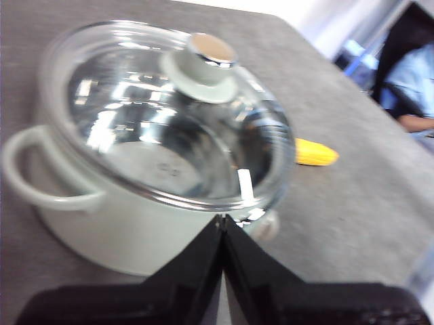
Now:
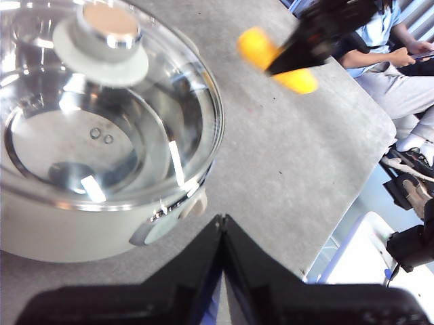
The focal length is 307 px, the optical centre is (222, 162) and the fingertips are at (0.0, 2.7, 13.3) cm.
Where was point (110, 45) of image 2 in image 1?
[210, 66]
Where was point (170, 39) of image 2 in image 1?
[248, 80]
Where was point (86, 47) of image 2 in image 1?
[188, 68]
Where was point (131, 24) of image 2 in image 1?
[227, 54]
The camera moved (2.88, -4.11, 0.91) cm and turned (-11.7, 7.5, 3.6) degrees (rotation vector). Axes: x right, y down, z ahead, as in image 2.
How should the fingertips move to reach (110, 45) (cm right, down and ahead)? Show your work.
Match in image 1: (210, 66)
Lens distortion: small
With the camera's turn undone = (210, 66) rotated by (11.7, -7.5, -3.6) degrees = (157, -8)
Shift in y = -8 - 45 = -53 px
Pixels from centre = -8 - 162 = -170 px
Depth = (focal length * move down - pixels from centre * move ahead) / shift = (307 * (-4.11) - (-170) * 0.91) / (-53) = (-1261.77 - (-154.7)) / (-53) = -1107.07 / (-53) = 20.9 cm
Right of the camera = (x - centre x) * depth / focal length = (110 - 222) * 20.9 / 307 = -7.6 cm
Down from the camera = (y - centre y) * depth / focal length = (45 - 162) * 20.9 / 307 = -8.0 cm
Offset = (right, down, depth) - fingertips = (-7.6, -8.0, 20.9) - (0.0, 2.7, 13.3) = (-7.6, -10.7, 7.6) cm
Is that point where the fingertips would close? no
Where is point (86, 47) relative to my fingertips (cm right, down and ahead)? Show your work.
Match in image 1: (188, 68)
Lens distortion: small
With the camera's turn undone = (188, 68) rotated by (11.7, -7.5, -3.6) degrees = (133, -6)
Shift in y = -6 - 47 = -53 px
Pixels from centre = -6 - 162 = -168 px
Depth = (focal length * move down - pixels from centre * move ahead) / shift = (307 * (-4.11) - (-168) * 0.91) / (-53) = (-1261.77 - (-152.88)) / (-53) = -1108.89 / (-53) = 20.9 cm
Right of the camera = (x - centre x) * depth / focal length = (86 - 222) * 20.9 / 307 = -9.3 cm
Down from the camera = (y - centre y) * depth / focal length = (47 - 162) * 20.9 / 307 = -7.8 cm
Offset = (right, down, depth) - fingertips = (-9.3, -7.8, 20.9) - (0.0, 2.7, 13.3) = (-9.3, -10.5, 7.6) cm
Is that point where the fingertips would close? no
